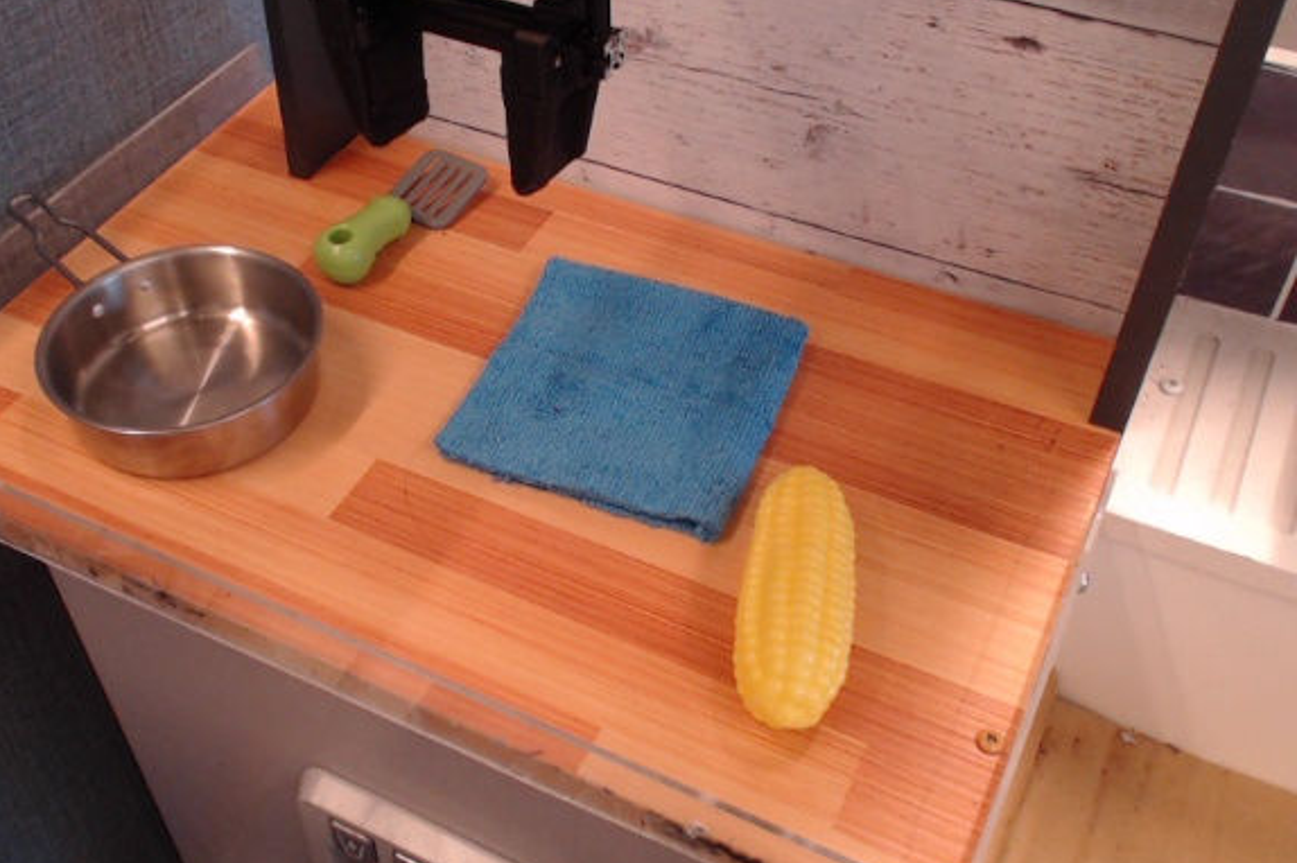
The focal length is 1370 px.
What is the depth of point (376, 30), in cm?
38.9
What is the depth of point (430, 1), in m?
0.370
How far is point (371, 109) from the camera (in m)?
0.400
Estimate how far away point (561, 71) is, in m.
0.355
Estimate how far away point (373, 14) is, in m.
0.385
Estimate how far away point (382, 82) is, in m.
0.400
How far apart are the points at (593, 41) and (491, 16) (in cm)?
3.1
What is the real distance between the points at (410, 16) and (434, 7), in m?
0.010
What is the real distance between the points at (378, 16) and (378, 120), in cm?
3.2
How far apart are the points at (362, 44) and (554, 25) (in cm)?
6.7
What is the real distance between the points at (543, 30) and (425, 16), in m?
0.044
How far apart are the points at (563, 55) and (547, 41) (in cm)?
0.9
